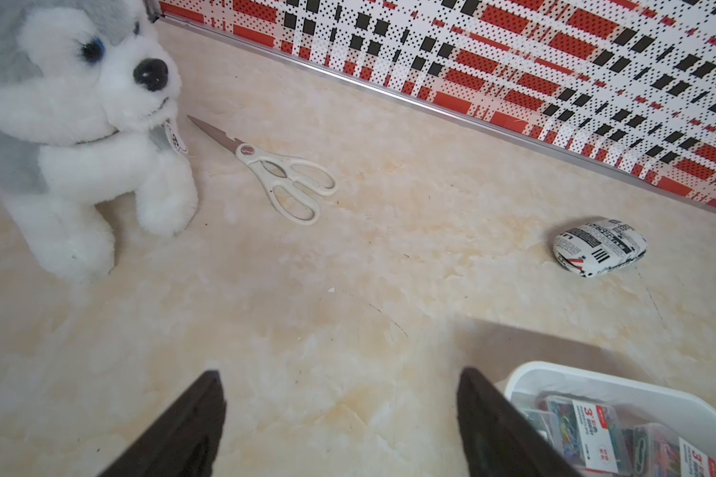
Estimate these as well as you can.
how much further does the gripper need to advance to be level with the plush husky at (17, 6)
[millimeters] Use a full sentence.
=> Along the gripper's pointing direction, the plush husky lies ahead of the fingertips by 99mm.
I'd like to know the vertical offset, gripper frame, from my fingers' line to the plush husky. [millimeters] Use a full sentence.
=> In the end effector frame, the vertical misalignment between the approach axis and the plush husky is 98mm up.
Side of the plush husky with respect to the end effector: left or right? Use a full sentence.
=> The plush husky is positioned to the gripper's left.
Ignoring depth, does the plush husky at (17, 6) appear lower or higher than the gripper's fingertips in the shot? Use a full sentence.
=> The plush husky at (17, 6) is higher in the shot.
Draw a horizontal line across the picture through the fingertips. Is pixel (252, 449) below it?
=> Yes.
